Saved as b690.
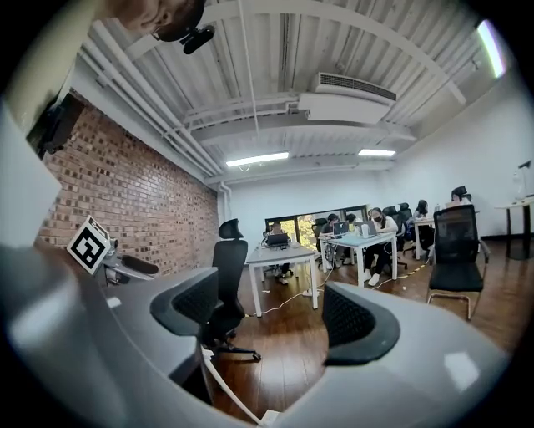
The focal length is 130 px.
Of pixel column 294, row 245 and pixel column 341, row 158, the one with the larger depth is pixel column 341, row 158.
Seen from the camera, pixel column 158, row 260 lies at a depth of 1.27 meters.
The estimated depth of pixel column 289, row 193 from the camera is 3.53 meters.
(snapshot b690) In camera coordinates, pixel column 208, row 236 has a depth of 2.79 meters.
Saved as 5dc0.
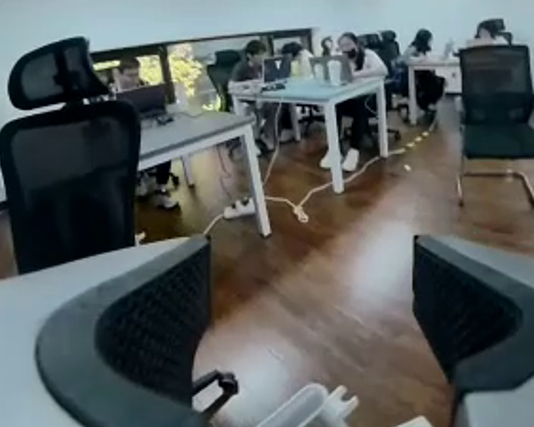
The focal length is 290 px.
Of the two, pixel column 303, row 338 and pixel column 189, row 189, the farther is pixel column 189, row 189.
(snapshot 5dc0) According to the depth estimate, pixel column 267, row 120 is 2.77 meters from the camera.
